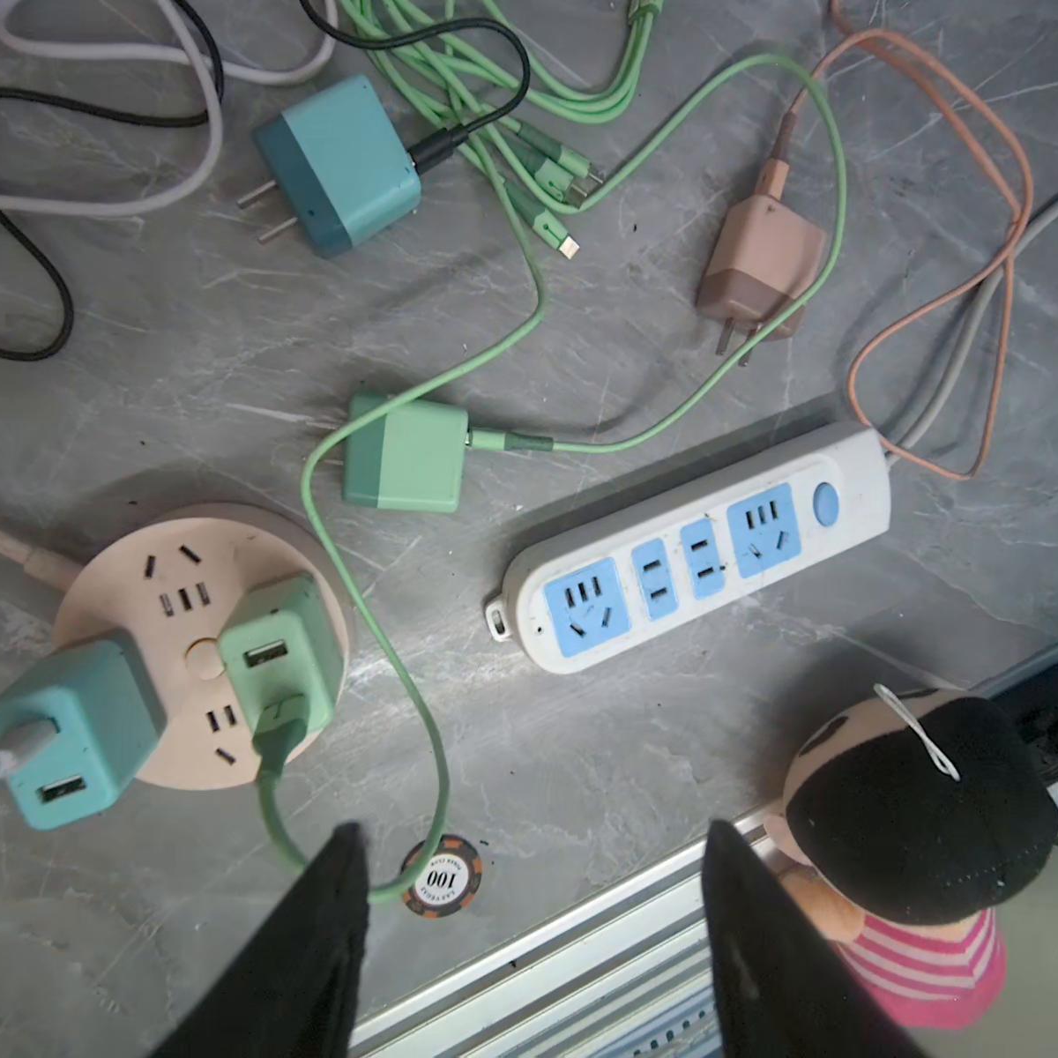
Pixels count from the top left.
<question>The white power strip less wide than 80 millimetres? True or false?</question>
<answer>True</answer>
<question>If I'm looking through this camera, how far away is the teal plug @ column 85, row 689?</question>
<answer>179 millimetres</answer>
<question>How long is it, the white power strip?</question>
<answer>200 millimetres</answer>
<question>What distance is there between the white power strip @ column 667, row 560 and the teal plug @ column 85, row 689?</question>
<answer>212 millimetres</answer>
